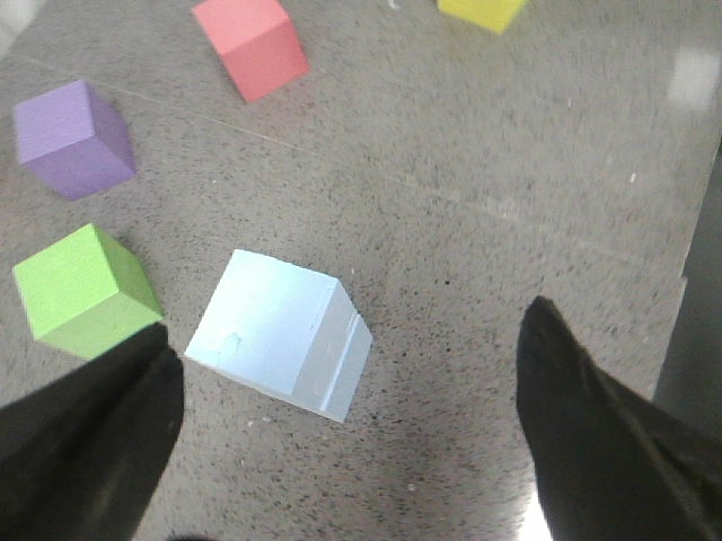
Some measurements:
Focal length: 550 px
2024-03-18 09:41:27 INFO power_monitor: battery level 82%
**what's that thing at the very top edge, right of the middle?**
it's a yellow block, partly cut off by the edge of the photo.

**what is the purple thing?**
it's a purple block sitting on the grey surface.

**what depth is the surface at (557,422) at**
0.094 m.

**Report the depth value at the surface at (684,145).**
Its depth is about 0.403 m.

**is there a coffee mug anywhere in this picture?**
no, there's no coffee mug in view.

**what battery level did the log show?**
82%

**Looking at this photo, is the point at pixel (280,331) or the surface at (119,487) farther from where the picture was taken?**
My answer is the point at pixel (280,331).

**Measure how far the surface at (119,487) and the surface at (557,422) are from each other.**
Estimated: 0.070 m.

